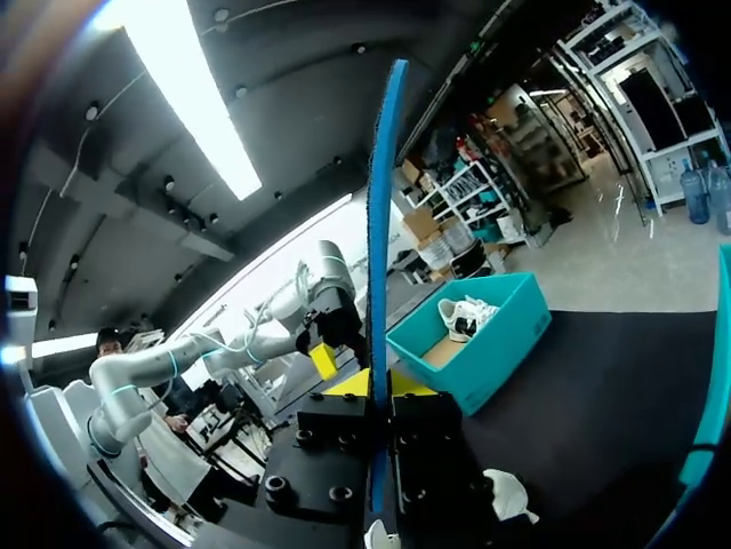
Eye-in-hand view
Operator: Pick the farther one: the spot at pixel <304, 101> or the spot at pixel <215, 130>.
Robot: The spot at pixel <304, 101>
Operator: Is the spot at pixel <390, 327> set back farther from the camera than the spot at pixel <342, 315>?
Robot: Yes
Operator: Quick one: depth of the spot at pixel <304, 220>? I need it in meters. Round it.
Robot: ~4.7 meters
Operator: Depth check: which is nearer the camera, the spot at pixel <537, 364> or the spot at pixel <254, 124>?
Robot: The spot at pixel <537, 364>
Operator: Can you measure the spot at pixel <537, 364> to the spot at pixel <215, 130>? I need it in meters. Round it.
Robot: ~2.0 meters
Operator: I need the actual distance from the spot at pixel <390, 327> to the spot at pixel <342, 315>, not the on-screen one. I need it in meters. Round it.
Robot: ~1.0 meters
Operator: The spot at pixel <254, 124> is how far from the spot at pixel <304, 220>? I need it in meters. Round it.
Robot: ~2.5 meters
